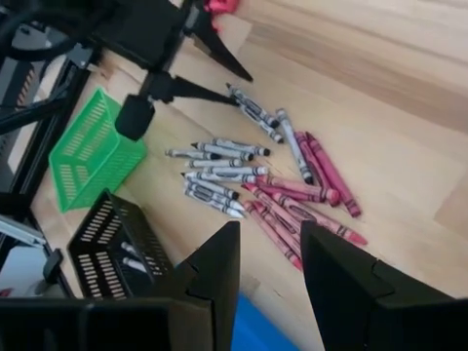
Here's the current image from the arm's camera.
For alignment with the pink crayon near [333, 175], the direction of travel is right.
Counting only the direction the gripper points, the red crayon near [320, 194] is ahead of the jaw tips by 15.8cm.
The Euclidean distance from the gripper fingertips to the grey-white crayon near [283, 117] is 23.1cm.
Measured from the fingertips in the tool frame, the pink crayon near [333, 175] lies 6.9cm to the right, 4.1cm down and 16.7cm forward.
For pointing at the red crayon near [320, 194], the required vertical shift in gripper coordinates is down.
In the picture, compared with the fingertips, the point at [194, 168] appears higher.
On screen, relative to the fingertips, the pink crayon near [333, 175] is higher.
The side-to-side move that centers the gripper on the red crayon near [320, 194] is 5.6cm to the right.
